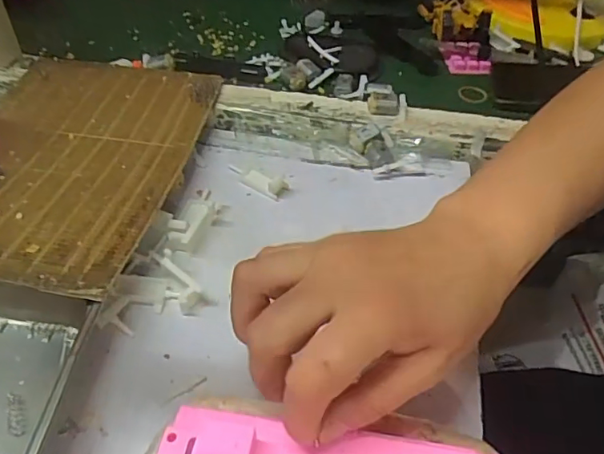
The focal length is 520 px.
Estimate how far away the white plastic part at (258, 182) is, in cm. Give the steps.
Edge pixels: (228, 167), (289, 188)
Real span ≈ 5.5 cm
Span in the image = √((289 − 228)² + (188 − 167)²) = 65 px
Depth = focal length × real span ÷ span in the image = 520 × 5.5 ÷ 65 = 44.0 cm
